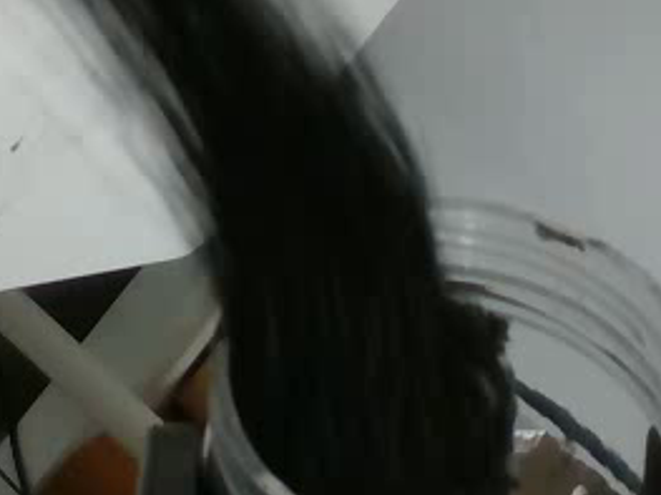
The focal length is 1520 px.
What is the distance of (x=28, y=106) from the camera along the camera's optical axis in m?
0.574

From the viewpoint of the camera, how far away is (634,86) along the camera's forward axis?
1202 millimetres

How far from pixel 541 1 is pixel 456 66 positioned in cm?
8.3

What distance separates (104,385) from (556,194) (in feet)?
1.315

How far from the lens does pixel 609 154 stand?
1213mm

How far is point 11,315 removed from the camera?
128.4 cm

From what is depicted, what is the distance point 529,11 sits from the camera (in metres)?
1.225

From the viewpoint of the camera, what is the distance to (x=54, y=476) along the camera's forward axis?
136.2 cm

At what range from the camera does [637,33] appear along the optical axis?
1.198 metres

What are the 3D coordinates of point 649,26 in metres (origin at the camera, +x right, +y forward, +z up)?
(0.239, 1.194, 0.167)

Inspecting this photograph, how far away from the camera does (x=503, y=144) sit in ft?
4.071

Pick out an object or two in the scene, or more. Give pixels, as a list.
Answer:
- dark stream (234, 139)

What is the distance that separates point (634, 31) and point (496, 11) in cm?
10.8

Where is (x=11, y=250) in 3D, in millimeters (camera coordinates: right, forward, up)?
(-141, 665, -1)
